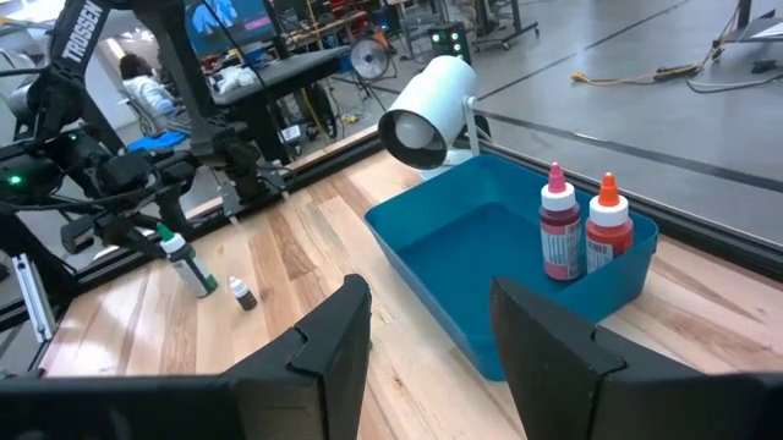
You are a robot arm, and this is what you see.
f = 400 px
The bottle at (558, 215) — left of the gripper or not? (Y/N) N
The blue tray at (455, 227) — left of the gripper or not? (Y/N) N
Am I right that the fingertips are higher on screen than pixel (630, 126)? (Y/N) N
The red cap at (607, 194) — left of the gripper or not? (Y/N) N
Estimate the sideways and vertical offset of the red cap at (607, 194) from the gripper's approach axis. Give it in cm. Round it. 16 centimetres right, 3 centimetres down
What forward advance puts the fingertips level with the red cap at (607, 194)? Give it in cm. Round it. approx. 20 centimetres
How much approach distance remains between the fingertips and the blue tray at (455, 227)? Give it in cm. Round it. approx. 39 centimetres
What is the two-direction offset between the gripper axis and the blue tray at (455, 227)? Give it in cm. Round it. 7 centimetres right, 14 centimetres down
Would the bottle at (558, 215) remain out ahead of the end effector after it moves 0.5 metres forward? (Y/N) N
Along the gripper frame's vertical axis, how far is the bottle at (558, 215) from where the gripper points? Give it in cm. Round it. 6 centimetres down
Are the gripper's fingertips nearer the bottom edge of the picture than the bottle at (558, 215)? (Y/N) Y
